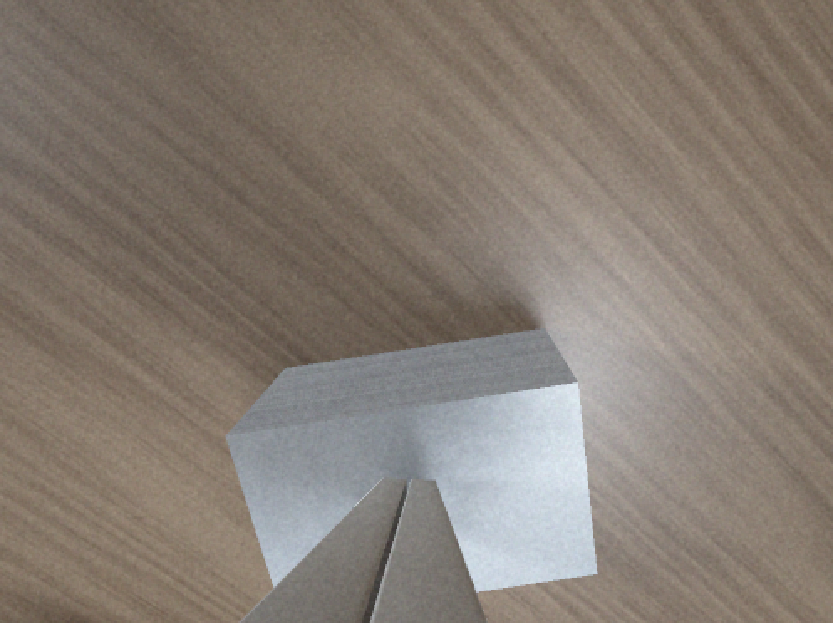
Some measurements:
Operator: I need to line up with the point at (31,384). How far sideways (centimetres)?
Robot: left 10.8
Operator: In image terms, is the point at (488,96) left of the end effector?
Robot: No
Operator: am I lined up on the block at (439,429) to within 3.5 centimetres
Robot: Yes
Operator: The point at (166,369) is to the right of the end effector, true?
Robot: No
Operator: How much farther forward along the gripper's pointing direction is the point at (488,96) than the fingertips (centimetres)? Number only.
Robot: 4.8
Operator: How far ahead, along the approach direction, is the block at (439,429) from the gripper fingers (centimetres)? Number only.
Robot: 0.6
